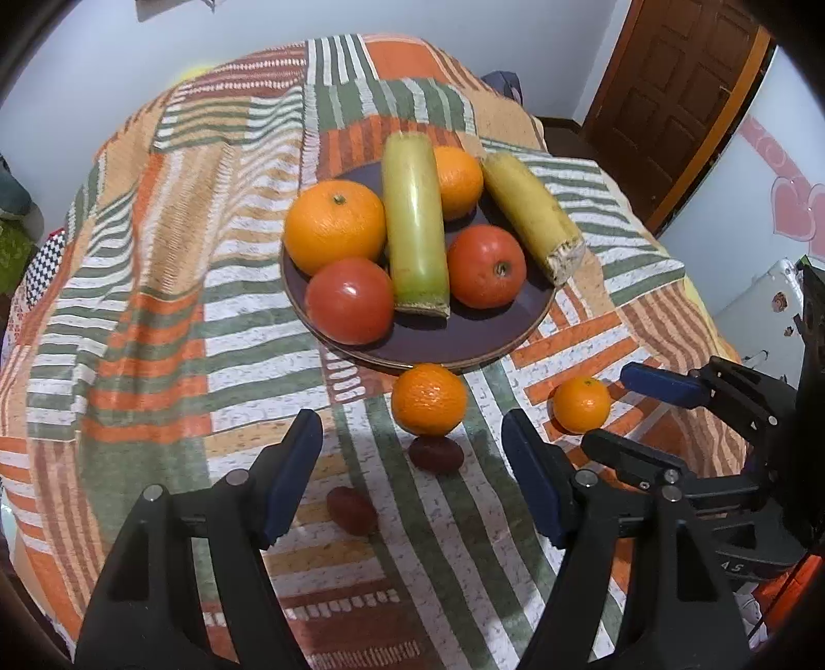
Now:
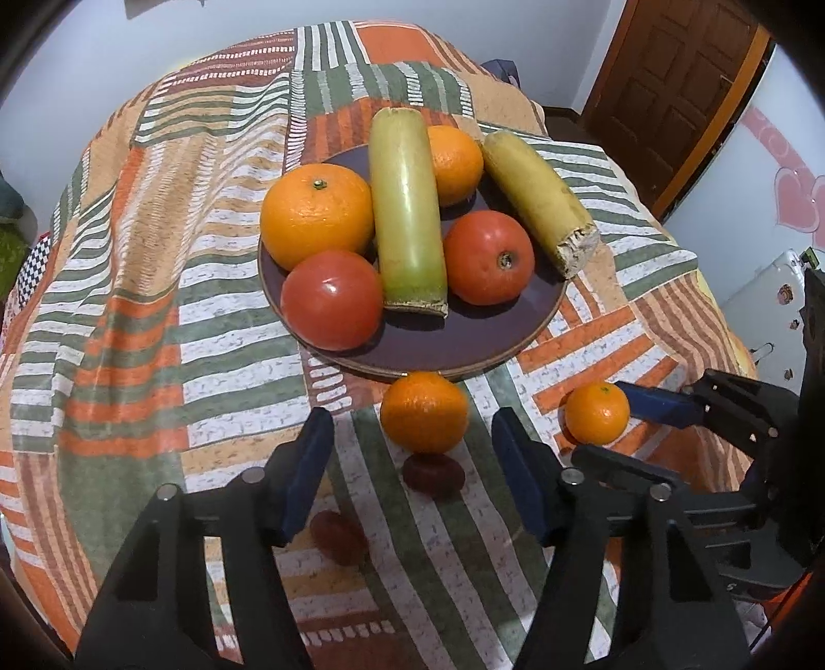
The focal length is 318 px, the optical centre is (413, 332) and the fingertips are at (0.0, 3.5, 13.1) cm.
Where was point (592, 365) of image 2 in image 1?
[578, 363]
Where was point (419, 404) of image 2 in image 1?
[424, 393]
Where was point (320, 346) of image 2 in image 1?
[340, 341]
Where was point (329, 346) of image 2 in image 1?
[347, 341]
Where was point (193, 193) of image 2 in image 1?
[213, 199]
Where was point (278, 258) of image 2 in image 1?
[301, 264]
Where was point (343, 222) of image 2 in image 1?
[359, 234]
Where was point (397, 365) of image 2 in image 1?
[405, 358]
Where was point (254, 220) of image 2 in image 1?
[274, 228]
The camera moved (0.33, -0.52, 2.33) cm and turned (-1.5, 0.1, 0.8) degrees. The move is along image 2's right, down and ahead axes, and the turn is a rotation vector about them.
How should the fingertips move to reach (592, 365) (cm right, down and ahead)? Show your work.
Same point in image 1: (578, 363)
Lens distortion: too large to triangulate
Depth: about 16.4 cm
Right of the camera: about 10.4 cm
Down from the camera: about 1.9 cm
From the fingertips = (right, down, depth) - fingertips = (10.4, 1.9, 16.4) - (0.0, 3.5, 13.1) = (10.4, -1.6, 3.3) cm
Between the fingers? no
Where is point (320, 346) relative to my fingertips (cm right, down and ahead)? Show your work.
Same point in image 1: (340, 341)
Lens distortion: too large to triangulate
Depth: about 13.5 cm
Right of the camera: about -4.1 cm
Down from the camera: about 0.6 cm
From the fingertips = (right, down, depth) - fingertips = (-4.1, 0.6, 13.5) - (0.0, 3.5, 13.1) = (-4.1, -2.9, 0.4) cm
Between the fingers? no
